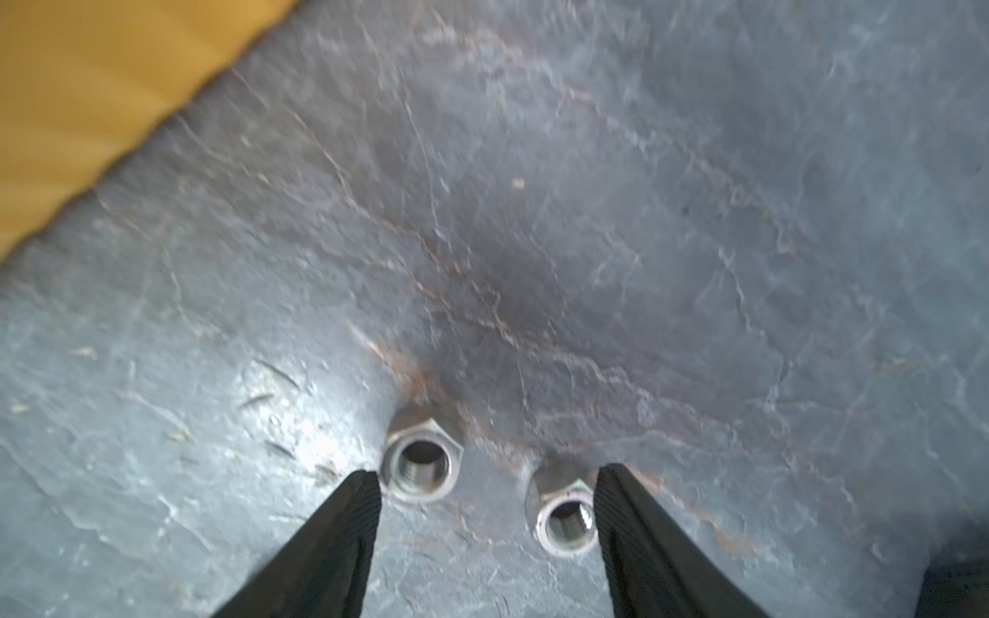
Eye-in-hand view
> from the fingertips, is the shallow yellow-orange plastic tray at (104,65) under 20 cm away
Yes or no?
Yes
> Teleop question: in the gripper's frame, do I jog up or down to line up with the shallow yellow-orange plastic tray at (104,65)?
Up
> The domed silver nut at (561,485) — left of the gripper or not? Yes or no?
No
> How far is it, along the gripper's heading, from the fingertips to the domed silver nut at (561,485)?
About 1.3 cm
